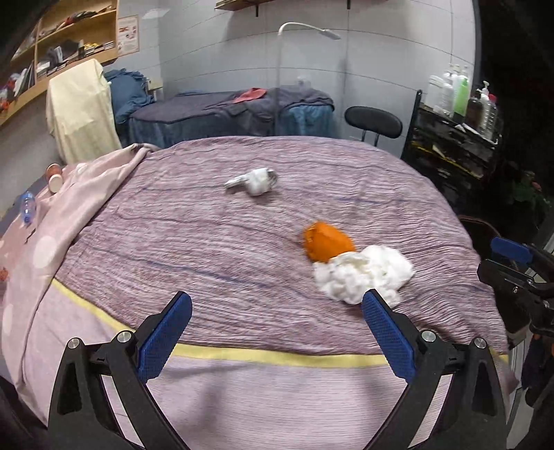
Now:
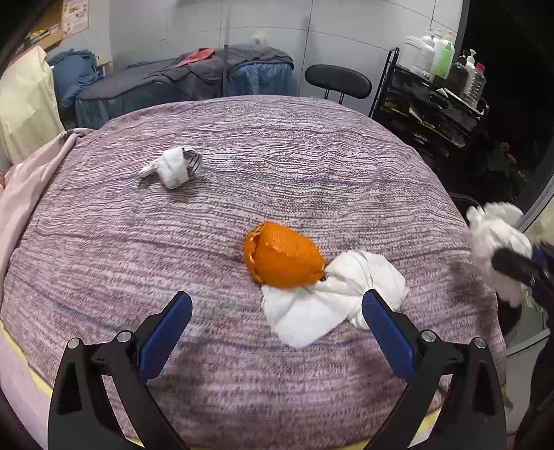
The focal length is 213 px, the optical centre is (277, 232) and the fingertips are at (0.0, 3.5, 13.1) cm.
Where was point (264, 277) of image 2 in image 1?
[317, 254]
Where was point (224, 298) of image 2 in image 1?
[289, 264]
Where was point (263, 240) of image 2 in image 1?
[317, 231]
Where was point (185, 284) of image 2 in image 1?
[266, 250]
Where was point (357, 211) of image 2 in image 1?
[379, 220]
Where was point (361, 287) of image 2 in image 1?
[381, 266]
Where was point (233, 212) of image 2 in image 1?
[297, 214]
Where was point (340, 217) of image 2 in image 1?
[368, 224]
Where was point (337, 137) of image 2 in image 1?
[367, 170]
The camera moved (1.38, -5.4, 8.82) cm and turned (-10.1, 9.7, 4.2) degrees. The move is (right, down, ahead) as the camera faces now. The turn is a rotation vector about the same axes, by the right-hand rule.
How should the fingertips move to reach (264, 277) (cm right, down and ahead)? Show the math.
Match in image 1: (317, 254)
Lens distortion: small
With the camera's turn undone = (317, 254) rotated by (10.1, -9.7, -4.2) degrees = (280, 215)
Parallax in y = 215 − 277 = -62 px
Pixels from centre = 215 − 232 = -17 px
Depth = (focal length × move down − pixels from centre × move ahead) / parallax = (213 × (-5.4) − (-17) × 8.82) / (-62) = (-1150.2 − (-149.94)) / (-62) = -1000.26 / (-62) = 16.1 cm
Right of the camera = (x − centre x) × depth / focal length = (264 − 277) × 16.1 / 213 = -1.0 cm
Down from the camera = (y − centre y) × depth / focal length = (277 − 232) × 16.1 / 213 = 3.4 cm
Offset = (right, down, depth) − fingertips = (-1.0, 3.4, 16.1) − (0.0, 3.5, 13.1) = (-1.0, -0.1, 3.0) cm
If I closed now, would that point be between the fingertips? no
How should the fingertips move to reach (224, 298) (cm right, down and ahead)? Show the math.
Match in image 1: (289, 264)
Lens distortion: small
With the camera's turn undone = (289, 264) rotated by (10.1, -9.7, -4.2) degrees = (254, 227)
Parallax in y = 227 − 298 = -71 px
Pixels from centre = 227 − 232 = -5 px
Depth = (focal length × move down − pixels from centre × move ahead) / parallax = (213 × (-5.4) − (-5) × 8.82) / (-71) = (-1150.2 − (-44.1)) / (-71) = -1106.1 / (-71) = 15.6 cm
Right of the camera ≈ -4.2 cm
Down from the camera ≈ 5.1 cm
Offset = (right, down, depth) − fingertips = (-4.2, 5.1, 15.6) − (0.0, 3.5, 13.1) = (-4.2, 1.6, 2.5) cm
If I closed now, would that point be between the fingertips? no
